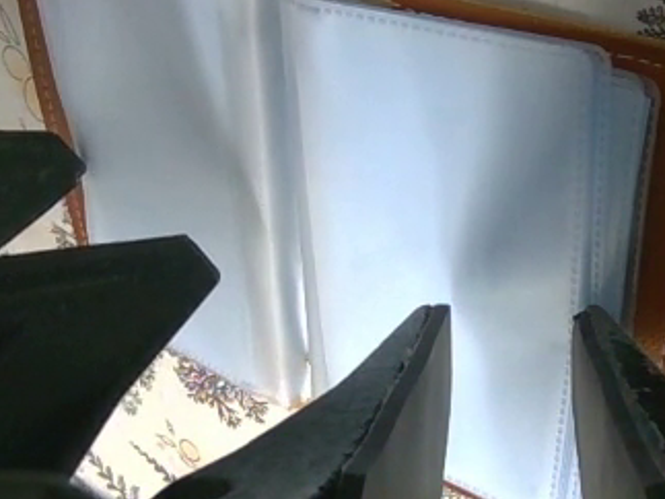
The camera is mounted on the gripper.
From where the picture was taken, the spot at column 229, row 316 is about 20.3 centimetres away.
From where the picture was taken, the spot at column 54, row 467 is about 16.4 centimetres away.
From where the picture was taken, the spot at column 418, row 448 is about 10.8 centimetres away.
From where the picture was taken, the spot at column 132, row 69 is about 19.2 centimetres away.
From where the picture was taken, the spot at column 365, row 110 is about 15.5 centimetres away.
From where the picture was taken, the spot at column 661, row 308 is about 13.6 centimetres away.
